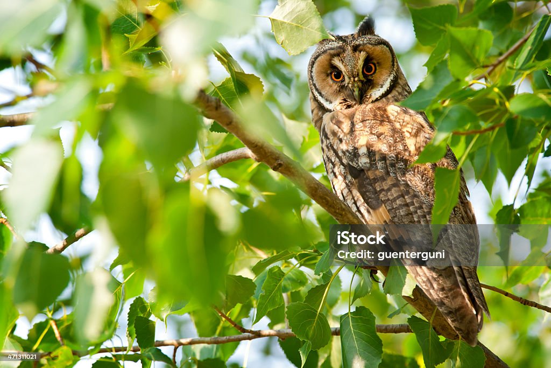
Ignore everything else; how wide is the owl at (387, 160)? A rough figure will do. About 11 cm.
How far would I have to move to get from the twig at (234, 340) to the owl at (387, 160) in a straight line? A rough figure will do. About 21 cm.
